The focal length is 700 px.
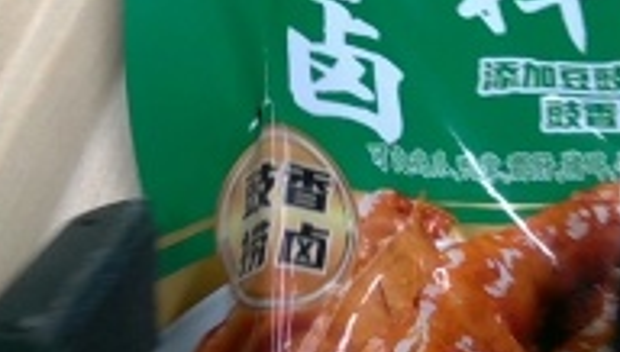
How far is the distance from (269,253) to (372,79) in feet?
0.115

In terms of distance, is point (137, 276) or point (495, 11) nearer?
point (137, 276)

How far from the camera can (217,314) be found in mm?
89

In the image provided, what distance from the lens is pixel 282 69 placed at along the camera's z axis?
113mm

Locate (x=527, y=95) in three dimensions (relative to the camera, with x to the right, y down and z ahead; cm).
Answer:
(3.6, -1.3, 11.6)

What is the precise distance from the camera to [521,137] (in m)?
0.112

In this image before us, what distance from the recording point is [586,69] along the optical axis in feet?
0.389

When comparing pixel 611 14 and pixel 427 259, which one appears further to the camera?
pixel 611 14

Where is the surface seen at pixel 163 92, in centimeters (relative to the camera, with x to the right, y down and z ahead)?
(-2.4, -1.4, 11.7)

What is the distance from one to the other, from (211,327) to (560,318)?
0.050 m

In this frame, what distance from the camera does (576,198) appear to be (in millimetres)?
107

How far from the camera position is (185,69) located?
0.386 feet

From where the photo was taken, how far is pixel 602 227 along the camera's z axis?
0.344 ft

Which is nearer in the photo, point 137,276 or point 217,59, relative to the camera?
point 137,276

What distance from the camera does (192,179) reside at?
4.34 inches

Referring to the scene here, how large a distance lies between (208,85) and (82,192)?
27 mm

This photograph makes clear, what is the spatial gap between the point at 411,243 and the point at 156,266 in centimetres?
3.6

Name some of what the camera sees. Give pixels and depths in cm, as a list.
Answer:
- pouch (482, 59): 11.8 cm
